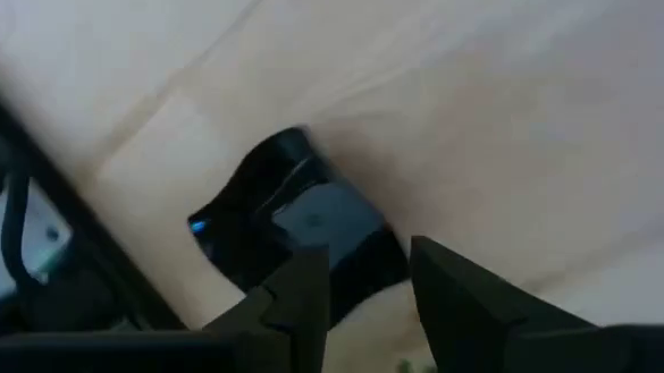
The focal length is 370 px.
Relative to the camera, the spot at (503,183) sits at a depth of 6.9in.
The spot at (546,100) is at a depth of 6.2in.
The distance between the lens and the spot at (367,118) is 7.2in.
From the viewpoint of this photo, the spot at (398,59) is 6.7in away.
The distance from the camera to the spot at (376,338) is 8.9in.
